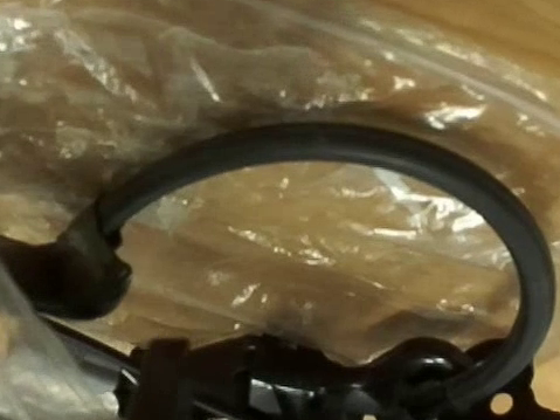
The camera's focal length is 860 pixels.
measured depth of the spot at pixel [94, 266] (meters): 0.200
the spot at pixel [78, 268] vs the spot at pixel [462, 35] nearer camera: spot at pixel [462, 35]
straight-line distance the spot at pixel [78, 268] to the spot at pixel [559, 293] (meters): 0.125
